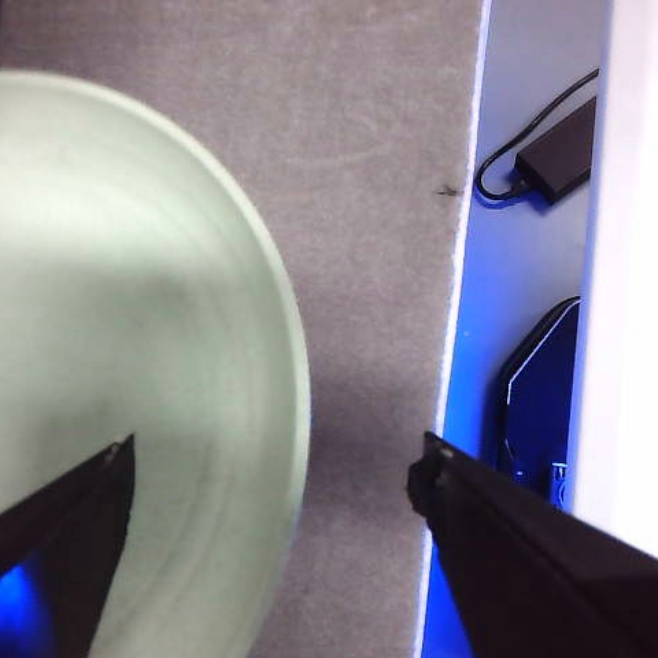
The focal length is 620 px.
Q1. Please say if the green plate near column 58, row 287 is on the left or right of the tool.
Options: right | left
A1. left

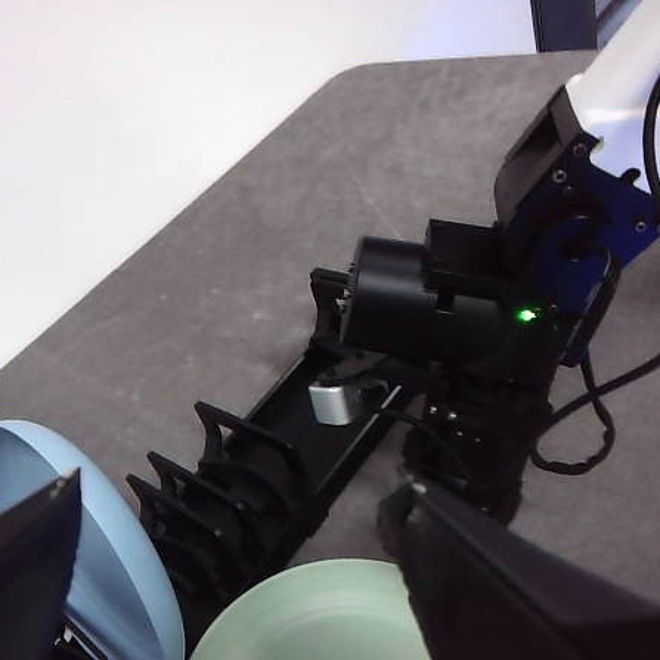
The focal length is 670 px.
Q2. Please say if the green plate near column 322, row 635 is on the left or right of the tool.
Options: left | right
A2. right

